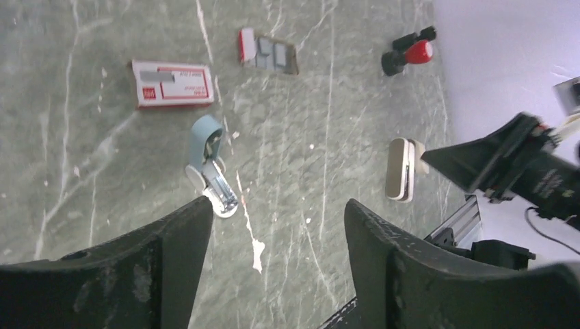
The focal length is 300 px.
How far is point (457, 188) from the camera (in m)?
0.688
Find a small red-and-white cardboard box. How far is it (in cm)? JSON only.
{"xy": [174, 85], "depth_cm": 26.0}
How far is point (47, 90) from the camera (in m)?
0.215
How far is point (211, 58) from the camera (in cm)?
30.4
